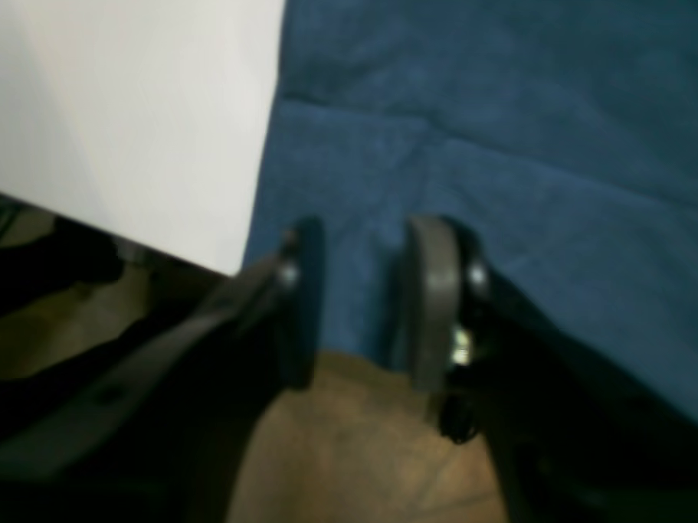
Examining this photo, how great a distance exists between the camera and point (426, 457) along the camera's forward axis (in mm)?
997

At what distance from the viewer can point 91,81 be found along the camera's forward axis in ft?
0.463

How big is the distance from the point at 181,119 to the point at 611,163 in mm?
135

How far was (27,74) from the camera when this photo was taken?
0.144 m

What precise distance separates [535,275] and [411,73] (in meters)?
0.071

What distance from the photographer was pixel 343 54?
0.127 m

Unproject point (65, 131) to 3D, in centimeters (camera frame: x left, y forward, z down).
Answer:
(9.6, 14.7, -4.4)

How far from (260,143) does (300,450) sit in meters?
1.037

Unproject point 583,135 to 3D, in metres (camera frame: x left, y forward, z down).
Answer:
(-0.069, 0.119, -0.037)

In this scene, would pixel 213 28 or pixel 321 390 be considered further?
pixel 321 390

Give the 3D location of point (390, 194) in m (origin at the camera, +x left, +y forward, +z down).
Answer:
(-0.013, 0.125, -0.020)

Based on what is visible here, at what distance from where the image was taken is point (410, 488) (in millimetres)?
1022

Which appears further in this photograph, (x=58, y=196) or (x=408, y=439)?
(x=408, y=439)

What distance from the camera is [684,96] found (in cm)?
11.3

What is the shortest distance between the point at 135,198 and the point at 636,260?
0.166 metres

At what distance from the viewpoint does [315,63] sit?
0.421ft

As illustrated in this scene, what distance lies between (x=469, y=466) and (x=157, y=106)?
3.510ft

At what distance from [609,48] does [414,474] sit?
107.1cm

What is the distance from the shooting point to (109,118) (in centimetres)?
14.3

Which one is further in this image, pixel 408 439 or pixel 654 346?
pixel 408 439

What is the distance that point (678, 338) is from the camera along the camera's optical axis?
124mm
